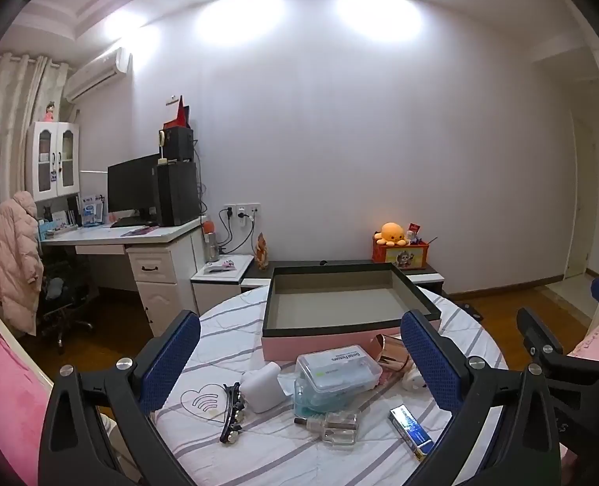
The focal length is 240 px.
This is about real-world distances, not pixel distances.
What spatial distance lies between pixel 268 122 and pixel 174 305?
1231mm

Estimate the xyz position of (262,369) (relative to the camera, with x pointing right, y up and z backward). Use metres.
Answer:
(-0.043, -0.147, -0.252)

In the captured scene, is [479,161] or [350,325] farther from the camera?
[479,161]

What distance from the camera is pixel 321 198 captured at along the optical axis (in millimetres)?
1517

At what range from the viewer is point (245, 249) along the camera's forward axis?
1.616m

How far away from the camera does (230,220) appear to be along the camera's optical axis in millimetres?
1566

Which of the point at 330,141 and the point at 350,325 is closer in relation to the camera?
the point at 350,325

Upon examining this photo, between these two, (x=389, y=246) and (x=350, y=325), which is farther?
(x=389, y=246)

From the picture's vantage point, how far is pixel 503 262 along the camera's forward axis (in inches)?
61.87

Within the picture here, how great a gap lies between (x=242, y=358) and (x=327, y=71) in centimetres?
163.4

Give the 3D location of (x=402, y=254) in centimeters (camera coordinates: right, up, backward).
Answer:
(62.4, -6.9, -137.0)

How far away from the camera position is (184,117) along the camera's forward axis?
47.78 inches

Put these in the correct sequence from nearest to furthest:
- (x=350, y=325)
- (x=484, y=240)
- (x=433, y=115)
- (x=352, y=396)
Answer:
(x=352, y=396), (x=350, y=325), (x=433, y=115), (x=484, y=240)

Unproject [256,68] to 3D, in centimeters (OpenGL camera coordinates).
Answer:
(-28.5, 116.8, -129.5)

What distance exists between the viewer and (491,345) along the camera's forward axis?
0.289m

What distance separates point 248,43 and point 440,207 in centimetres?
178.8

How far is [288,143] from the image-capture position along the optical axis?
1431 mm

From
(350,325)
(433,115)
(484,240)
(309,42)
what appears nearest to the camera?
(350,325)

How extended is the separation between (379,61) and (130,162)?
185.5 cm

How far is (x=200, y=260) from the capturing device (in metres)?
1.434

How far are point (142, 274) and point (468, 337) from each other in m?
1.395

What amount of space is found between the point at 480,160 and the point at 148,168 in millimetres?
2382

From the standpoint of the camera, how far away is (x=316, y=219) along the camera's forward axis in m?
1.552
